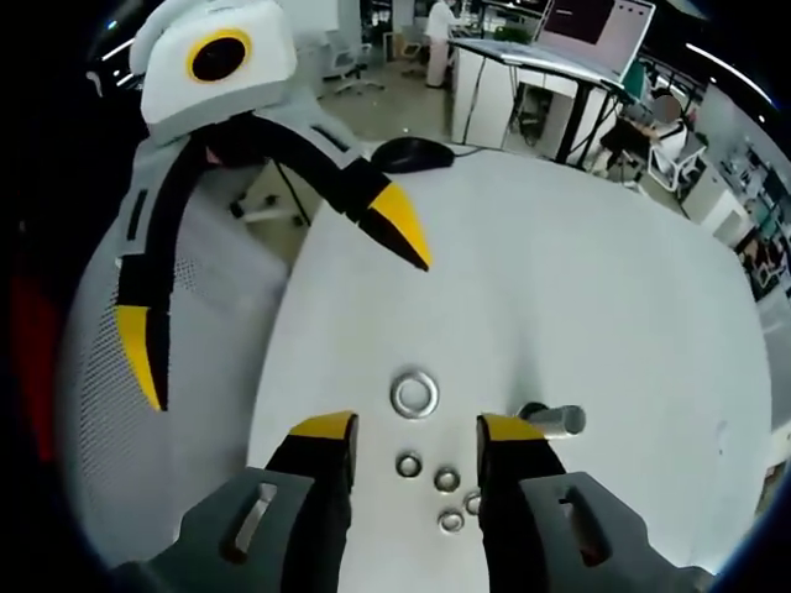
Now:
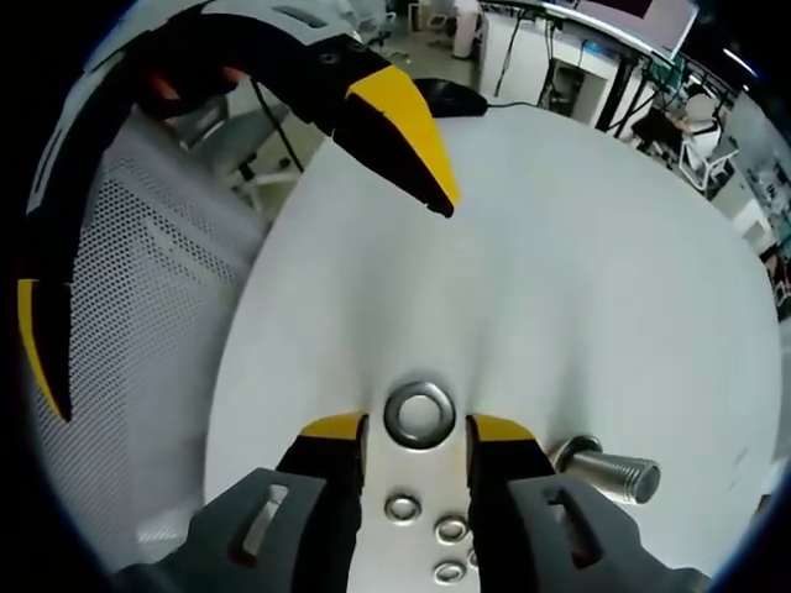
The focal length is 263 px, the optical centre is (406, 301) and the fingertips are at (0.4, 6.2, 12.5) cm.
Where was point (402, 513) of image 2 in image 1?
[408, 471]
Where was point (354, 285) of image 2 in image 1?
[360, 310]
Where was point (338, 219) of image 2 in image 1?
[344, 263]
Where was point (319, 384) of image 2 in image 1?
[339, 380]
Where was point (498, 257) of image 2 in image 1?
[467, 283]
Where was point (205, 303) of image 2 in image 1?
[243, 329]
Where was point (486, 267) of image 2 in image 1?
[458, 291]
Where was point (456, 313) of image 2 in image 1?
[436, 324]
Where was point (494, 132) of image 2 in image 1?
[463, 180]
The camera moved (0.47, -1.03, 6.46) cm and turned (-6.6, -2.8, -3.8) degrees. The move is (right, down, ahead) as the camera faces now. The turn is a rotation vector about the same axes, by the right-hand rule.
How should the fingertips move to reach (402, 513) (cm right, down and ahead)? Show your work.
In image 1: (408, 471)
Lens distortion: too large to triangulate
Depth ≈ 10.3 cm
Right of the camera ≈ -0.2 cm
Down from the camera ≈ 11.0 cm
From the fingertips = (right, down, depth) - fingertips = (-0.2, 11.0, 10.3) - (0.4, 6.2, 12.5) = (-0.6, 4.8, -2.2) cm
If I closed now, would that point be between the fingertips? no
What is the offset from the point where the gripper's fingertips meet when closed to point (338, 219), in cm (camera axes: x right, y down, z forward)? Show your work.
In image 1: (344, 263)
Lens distortion: too large to triangulate
Depth ≈ 17.4 cm
Right of the camera ≈ -4.8 cm
Down from the camera ≈ -5.8 cm
From the fingertips = (right, down, depth) - fingertips = (-4.8, -5.8, 17.4) - (0.4, 6.2, 12.5) = (-5.2, -12.0, 4.9) cm
If I closed now, would that point be between the fingertips? no
